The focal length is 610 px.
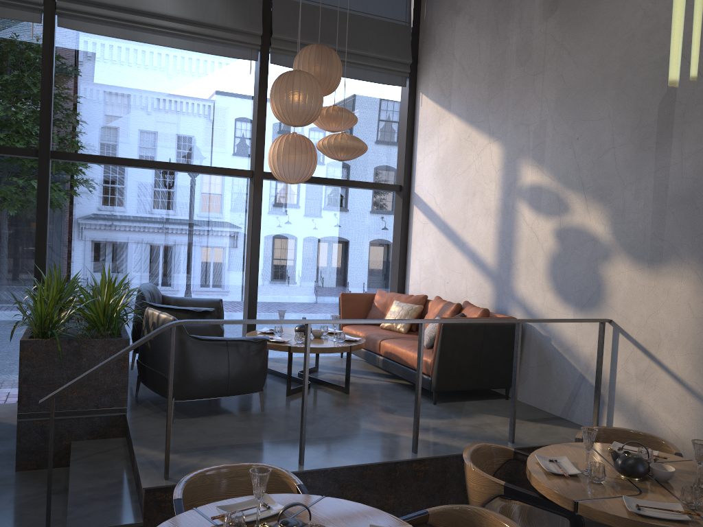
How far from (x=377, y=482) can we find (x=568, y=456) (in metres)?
1.12

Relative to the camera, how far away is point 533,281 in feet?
17.3

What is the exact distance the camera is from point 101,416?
171 inches

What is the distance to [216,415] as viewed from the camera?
4.45 m

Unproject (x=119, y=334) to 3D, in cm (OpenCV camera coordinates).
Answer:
(-179, 55, 470)

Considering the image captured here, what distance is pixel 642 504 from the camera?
2.71 meters

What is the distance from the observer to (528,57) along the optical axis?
214 inches

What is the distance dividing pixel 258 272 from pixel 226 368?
236 centimetres

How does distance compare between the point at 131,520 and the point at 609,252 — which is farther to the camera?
the point at 609,252

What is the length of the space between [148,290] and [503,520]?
13.5 feet

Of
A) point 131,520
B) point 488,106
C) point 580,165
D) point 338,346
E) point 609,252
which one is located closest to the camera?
point 131,520

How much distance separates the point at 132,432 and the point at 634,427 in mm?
3420

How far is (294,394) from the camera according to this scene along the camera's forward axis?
516 cm

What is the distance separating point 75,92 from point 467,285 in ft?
14.2

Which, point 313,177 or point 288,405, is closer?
point 288,405

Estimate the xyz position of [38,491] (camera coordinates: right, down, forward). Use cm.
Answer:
(-198, 144, 384)

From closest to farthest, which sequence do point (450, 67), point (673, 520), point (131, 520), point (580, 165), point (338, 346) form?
1. point (673, 520)
2. point (131, 520)
3. point (580, 165)
4. point (338, 346)
5. point (450, 67)

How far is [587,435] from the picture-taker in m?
3.05

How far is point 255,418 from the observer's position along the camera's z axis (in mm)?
4418

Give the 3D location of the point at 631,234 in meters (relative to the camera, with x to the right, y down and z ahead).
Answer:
(2.00, -0.21, 4.34)

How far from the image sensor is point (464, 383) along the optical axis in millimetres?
5138

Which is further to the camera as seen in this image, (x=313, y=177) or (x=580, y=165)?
(x=313, y=177)

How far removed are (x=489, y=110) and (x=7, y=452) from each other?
504 cm
